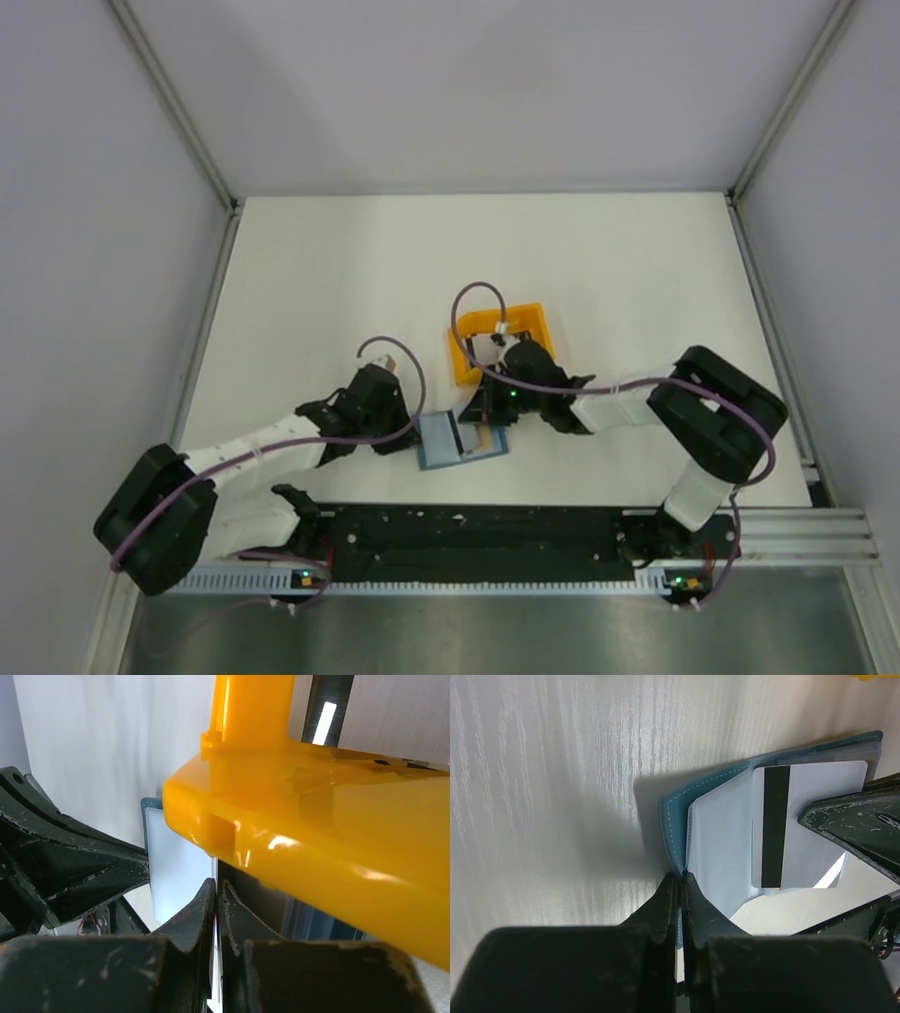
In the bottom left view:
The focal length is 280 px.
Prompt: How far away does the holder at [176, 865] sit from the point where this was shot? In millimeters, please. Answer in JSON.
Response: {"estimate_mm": 192}

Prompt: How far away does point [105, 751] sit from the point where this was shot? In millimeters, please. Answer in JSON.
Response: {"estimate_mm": 254}

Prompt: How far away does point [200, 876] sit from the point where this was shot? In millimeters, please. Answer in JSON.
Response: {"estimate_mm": 182}

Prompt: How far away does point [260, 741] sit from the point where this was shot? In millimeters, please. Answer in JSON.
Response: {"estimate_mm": 97}

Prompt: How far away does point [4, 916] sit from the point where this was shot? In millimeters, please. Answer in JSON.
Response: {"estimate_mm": 161}

